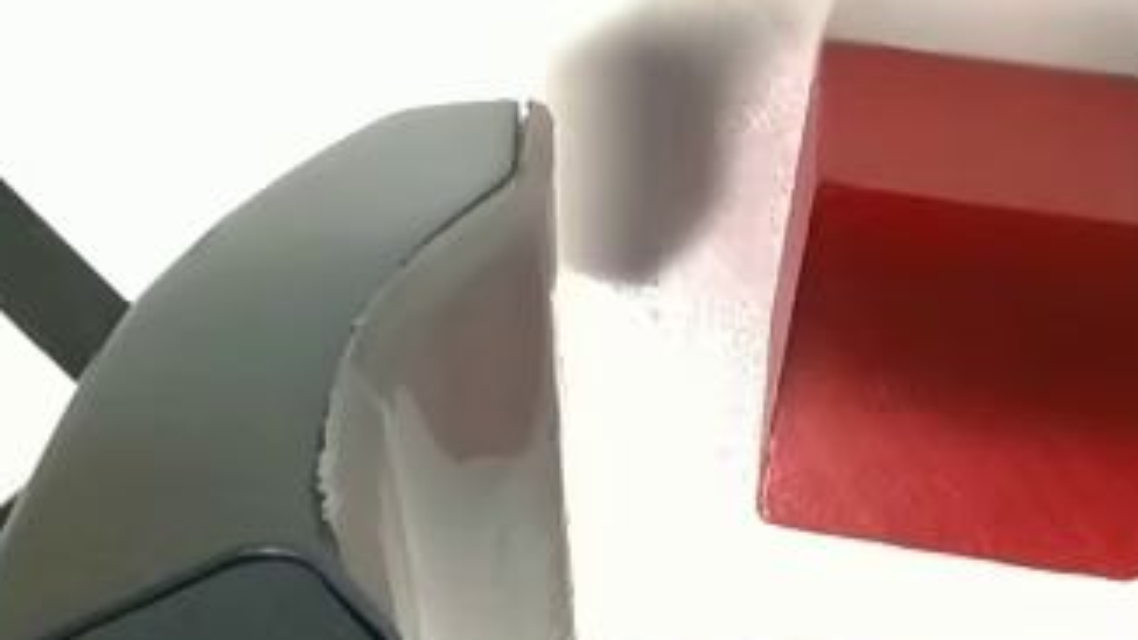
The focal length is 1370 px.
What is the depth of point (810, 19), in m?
0.158
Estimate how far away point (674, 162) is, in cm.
16.9
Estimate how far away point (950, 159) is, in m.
0.130
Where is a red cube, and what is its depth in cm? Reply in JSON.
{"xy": [1024, 246], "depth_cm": 12.2}
